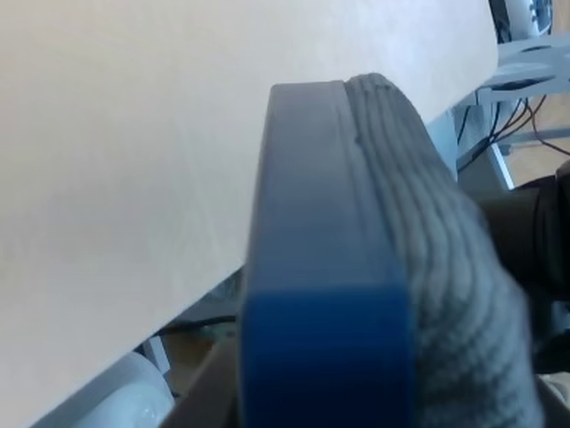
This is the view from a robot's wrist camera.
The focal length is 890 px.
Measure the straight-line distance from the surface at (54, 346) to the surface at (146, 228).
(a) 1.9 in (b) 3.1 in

b

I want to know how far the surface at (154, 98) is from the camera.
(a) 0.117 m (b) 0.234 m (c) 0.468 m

c

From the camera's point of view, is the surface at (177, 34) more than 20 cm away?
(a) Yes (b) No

a

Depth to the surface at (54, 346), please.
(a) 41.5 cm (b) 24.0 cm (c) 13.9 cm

a

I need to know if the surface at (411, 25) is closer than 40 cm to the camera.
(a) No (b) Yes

a

